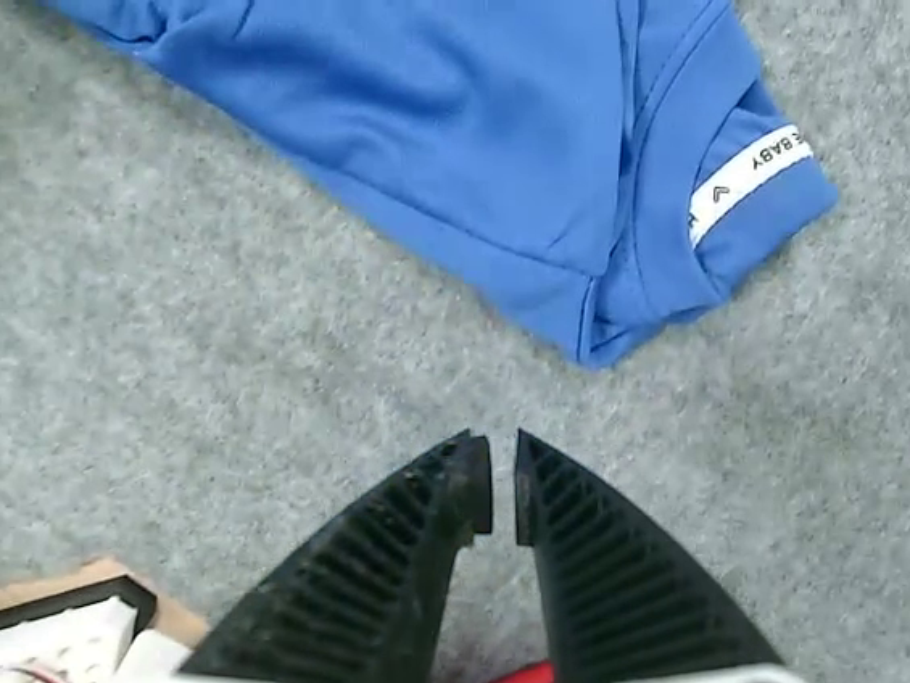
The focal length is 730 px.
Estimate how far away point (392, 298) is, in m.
0.23
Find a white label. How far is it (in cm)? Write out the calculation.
Location: (751, 174)
Endpoints: (726, 163), (750, 194)
Apparent span = sqrt((750 - 726)**2 + (194 - 163)**2) = 39 px
Physical span ~ 1.1 cm
Depth = focal length * physical span / apparent span = 730 * 1.1 / 39 = 20.6 cm
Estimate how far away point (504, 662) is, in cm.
27.9
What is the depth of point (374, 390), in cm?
24.1
